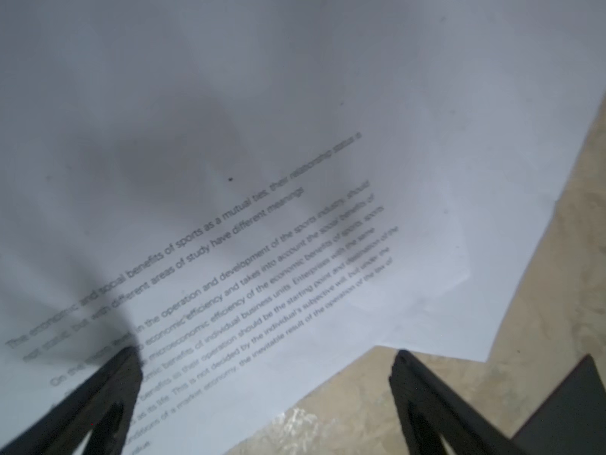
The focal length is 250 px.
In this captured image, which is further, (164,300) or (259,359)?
(259,359)

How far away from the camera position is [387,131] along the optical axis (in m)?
0.110

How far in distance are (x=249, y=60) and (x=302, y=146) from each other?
3.2cm

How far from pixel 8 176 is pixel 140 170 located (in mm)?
35

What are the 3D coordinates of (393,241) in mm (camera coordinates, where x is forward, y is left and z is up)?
(127, -41, -6)

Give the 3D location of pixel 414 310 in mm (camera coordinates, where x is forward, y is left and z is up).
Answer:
(144, -58, -41)

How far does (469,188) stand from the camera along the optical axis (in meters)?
0.137

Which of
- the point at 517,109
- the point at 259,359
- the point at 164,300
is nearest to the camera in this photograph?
the point at 164,300

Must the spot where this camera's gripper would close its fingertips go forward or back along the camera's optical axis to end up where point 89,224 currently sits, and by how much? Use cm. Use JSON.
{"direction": "back", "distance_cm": 2.0}

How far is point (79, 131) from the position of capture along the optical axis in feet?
0.222

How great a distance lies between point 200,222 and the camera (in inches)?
3.48

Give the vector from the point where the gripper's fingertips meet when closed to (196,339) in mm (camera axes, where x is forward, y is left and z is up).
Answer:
(4, 30, 6)

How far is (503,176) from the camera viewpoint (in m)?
0.144

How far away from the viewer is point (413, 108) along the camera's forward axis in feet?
0.369

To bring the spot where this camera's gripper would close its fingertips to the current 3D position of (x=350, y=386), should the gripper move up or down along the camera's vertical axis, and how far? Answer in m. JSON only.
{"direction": "down", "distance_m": 0.030}

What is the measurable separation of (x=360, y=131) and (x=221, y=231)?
6.6 cm

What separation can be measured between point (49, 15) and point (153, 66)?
0.027 meters

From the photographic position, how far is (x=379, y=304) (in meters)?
0.133

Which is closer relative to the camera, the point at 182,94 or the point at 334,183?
the point at 182,94

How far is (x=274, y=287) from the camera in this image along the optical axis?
10.7cm

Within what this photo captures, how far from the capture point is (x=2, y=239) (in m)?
0.066

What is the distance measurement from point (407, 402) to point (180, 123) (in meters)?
0.113

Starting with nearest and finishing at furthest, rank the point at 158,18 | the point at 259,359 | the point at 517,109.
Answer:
the point at 158,18, the point at 259,359, the point at 517,109

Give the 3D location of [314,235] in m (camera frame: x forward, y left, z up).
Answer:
(0.109, -0.004, -0.003)

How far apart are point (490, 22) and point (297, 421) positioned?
19.3 centimetres

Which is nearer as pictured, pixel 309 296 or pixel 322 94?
pixel 322 94

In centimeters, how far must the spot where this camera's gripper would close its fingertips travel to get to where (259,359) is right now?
2.1
